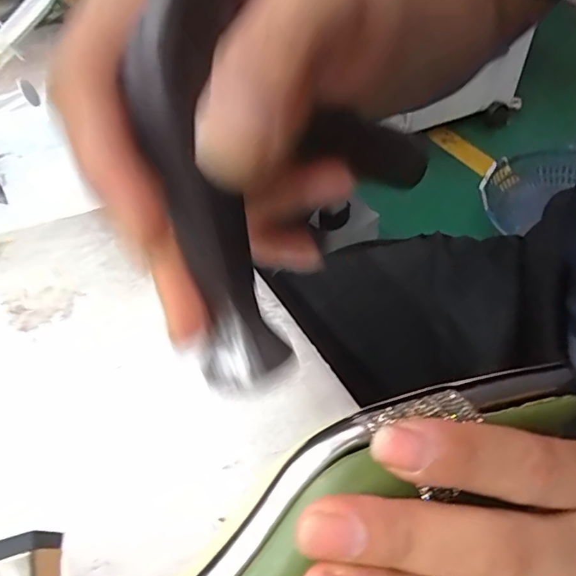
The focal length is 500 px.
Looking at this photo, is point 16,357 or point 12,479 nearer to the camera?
point 12,479

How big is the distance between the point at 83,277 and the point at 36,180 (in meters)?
0.182

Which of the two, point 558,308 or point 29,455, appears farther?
point 558,308

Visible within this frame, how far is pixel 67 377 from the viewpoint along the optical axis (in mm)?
268

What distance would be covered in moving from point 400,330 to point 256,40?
35.0cm

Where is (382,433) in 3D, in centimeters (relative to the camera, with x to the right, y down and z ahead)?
(2.6, 4.1, 13.5)

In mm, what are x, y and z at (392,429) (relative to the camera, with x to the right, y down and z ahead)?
(29, 40, 135)

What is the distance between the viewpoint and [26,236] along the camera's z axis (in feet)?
1.123

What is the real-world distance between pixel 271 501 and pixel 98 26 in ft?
0.458

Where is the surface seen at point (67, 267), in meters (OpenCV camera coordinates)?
(-0.137, -0.011, 0.318)

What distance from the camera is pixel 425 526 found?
0.126m

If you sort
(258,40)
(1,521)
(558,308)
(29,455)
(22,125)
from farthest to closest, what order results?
(22,125)
(558,308)
(29,455)
(1,521)
(258,40)

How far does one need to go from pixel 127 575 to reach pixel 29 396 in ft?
0.372

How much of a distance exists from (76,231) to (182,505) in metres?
0.207

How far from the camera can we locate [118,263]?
32.4cm

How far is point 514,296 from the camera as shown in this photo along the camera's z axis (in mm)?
419

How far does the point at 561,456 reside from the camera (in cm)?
14.2

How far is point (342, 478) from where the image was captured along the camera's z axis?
14.3 centimetres

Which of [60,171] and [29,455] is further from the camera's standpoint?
[60,171]

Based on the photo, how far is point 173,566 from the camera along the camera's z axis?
0.644 feet

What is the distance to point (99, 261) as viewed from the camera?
321 mm

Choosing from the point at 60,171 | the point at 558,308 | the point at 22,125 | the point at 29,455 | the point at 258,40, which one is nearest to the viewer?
the point at 258,40

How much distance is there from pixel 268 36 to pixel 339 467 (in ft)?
0.376
